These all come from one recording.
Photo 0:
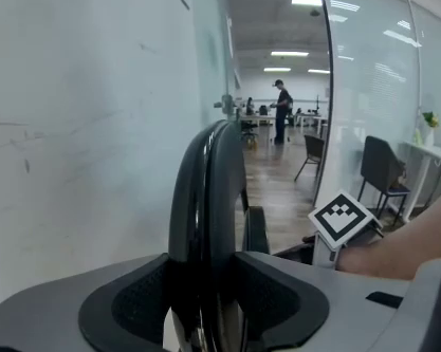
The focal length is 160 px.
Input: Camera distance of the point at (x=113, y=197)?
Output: around 216 mm
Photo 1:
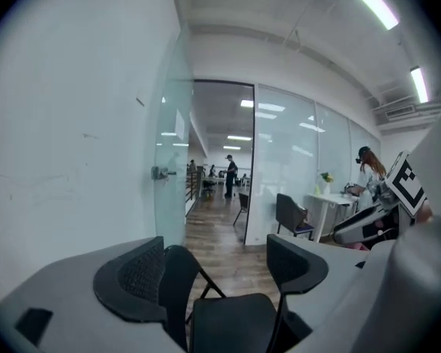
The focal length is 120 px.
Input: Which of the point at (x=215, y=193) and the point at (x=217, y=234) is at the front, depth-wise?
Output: the point at (x=217, y=234)
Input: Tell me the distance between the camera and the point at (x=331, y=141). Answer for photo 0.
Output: around 1363 mm
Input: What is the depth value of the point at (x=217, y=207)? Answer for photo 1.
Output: around 3322 mm
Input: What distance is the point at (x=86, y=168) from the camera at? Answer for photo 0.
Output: around 167 mm
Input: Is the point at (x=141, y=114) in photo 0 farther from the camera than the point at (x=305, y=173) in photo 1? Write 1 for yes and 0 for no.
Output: 0
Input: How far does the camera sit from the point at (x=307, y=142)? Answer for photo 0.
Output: around 1928 mm
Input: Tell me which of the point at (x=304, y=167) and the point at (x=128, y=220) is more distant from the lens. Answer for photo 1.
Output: the point at (x=304, y=167)
